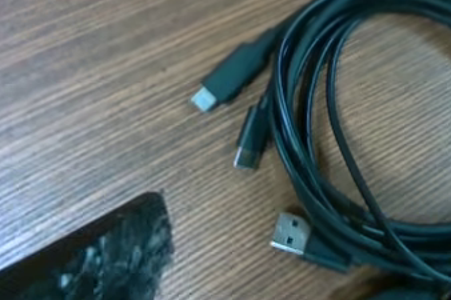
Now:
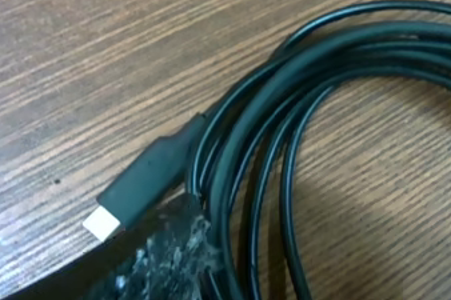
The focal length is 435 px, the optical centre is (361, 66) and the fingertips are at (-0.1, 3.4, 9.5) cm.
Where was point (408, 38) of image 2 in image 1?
out of view
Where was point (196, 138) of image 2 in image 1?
[271, 46]
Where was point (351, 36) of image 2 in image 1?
out of view
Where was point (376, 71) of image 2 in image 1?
[395, 8]
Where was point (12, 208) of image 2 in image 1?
[133, 86]
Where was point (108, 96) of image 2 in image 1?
[197, 12]
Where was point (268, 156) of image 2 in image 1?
[319, 61]
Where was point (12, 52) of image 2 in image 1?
out of view
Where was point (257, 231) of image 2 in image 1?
[310, 111]
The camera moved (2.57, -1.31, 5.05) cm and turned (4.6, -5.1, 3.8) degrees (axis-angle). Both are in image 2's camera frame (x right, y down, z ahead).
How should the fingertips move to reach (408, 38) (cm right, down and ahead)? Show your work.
Same point in image 1: out of view, so can't triangulate
Depth by eye ≈ 13.5 cm
Right of the camera = (x − centre x) × depth ÷ focal length = (408 − 361) × 13.5 ÷ 435 = 1.5 cm
Down from the camera = (y − centre y) × depth ÷ focal length = (38 − 66) × 13.5 ÷ 435 = -0.9 cm
From the fingertips = (right, down, depth) − fingertips = (1.5, -0.9, 13.5) − (-0.1, 3.4, 9.5) = (1.6, -4.3, 4.0) cm
Between the fingers? no
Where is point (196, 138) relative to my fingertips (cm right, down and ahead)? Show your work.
Same point in image 1: (271, 46)
Lens distortion: small
Corrected for the turn = (271, 46) rotated by (-4.6, 5.1, -3.8) degrees = (311, 86)
Parallax in x = 311 − 196 = 115 px
Pixels from centre = 311 − 361 = -50 px
Depth = (focal length × move right − pixels from centre × move ahead) ÷ parallax = (435 × 2.57 − (-50) × 5.05) ÷ 115 = (1117.95 − (-252.5)) ÷ 115 = 1370.45 ÷ 115 = 11.9 cm
Right of the camera = (x − centre x) × depth ÷ focal length = (196 − 361) × 11.9 ÷ 435 = -4.5 cm
Down from the camera = (y − centre y) × depth ÷ focal length = (138 − 66) × 11.9 ÷ 435 = 2.0 cm
From the fingertips = (right, down, depth) − fingertips = (-4.5, 2.0, 11.9) − (-0.1, 3.4, 9.5) = (-4.4, -1.4, 2.4) cm
Between the fingers? no
